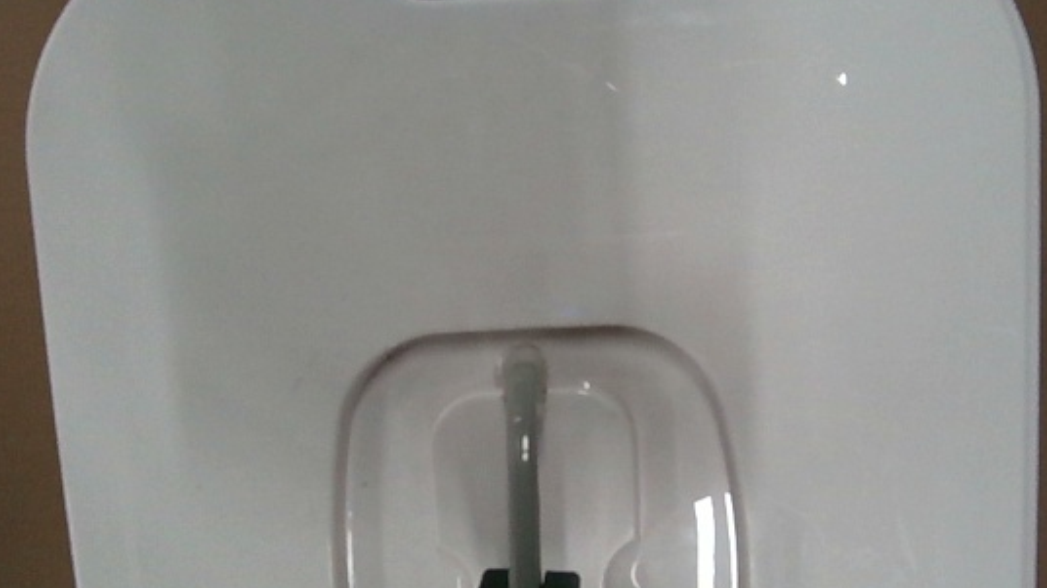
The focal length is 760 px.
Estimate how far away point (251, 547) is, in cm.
17.9
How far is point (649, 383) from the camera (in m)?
0.169
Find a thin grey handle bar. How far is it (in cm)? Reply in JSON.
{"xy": [520, 446], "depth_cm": 16.9}
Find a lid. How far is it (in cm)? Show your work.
Pixel: (825, 270)
Edges: (49, 347), (1038, 347)
Apparent size = 1038 - 49 = 989 px
True size ~ 23.2 cm
Distance from the camera = focal length * true size / apparent size = 760 * 23.2 / 989 = 17.8 cm
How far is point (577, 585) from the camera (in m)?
0.155
